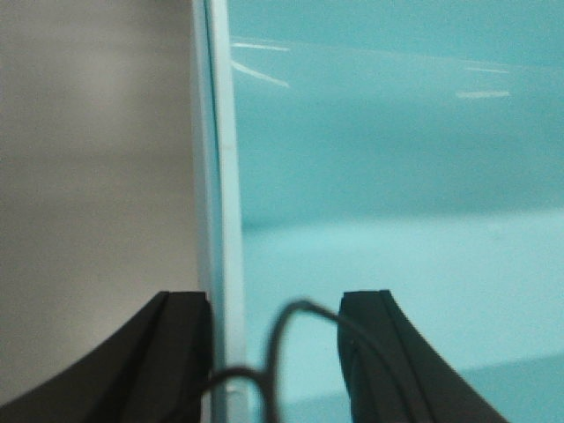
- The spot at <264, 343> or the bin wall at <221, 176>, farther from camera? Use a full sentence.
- As for the spot at <264, 343> and the bin wall at <221, 176>, the farther away is the spot at <264, 343>.
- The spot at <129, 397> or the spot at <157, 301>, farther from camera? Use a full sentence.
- As for the spot at <129, 397> and the spot at <157, 301>, the farther away is the spot at <157, 301>.
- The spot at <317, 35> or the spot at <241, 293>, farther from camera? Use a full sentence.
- As for the spot at <317, 35> and the spot at <241, 293>, the farther away is the spot at <317, 35>.
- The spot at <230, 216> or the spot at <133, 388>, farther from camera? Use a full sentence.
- As for the spot at <230, 216> and the spot at <133, 388>, the farther away is the spot at <230, 216>.
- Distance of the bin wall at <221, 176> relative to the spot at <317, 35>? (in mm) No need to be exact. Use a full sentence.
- The bin wall at <221, 176> lies at a distance from the spot at <317, 35> of about 134 mm.
